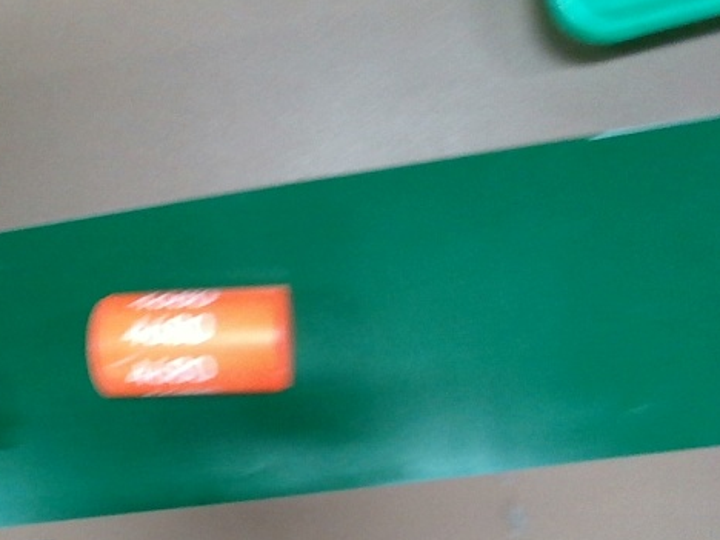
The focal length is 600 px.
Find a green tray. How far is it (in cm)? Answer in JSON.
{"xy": [537, 305], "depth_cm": 27.2}
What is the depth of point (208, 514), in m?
0.372
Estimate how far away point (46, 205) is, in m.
0.357
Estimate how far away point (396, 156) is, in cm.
33.7
